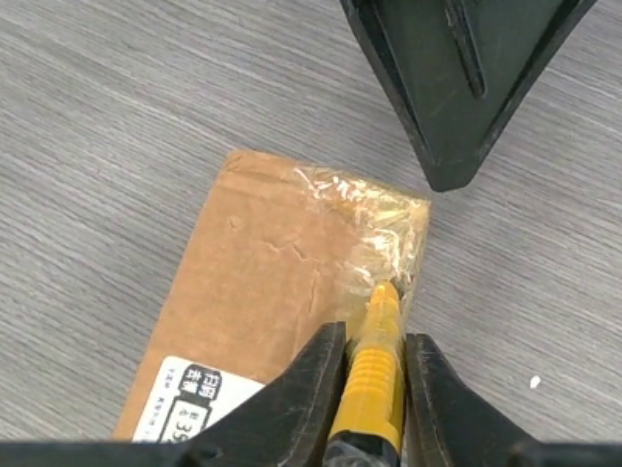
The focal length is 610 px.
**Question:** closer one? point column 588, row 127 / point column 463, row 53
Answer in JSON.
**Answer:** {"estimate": "point column 463, row 53"}

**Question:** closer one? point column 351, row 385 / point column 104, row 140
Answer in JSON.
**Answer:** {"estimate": "point column 351, row 385"}

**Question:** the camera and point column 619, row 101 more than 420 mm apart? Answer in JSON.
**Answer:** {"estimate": false}

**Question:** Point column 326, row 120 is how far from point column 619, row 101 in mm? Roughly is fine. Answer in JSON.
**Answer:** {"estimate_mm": 142}

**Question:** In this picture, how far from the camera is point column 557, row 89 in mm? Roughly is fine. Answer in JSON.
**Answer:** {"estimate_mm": 287}

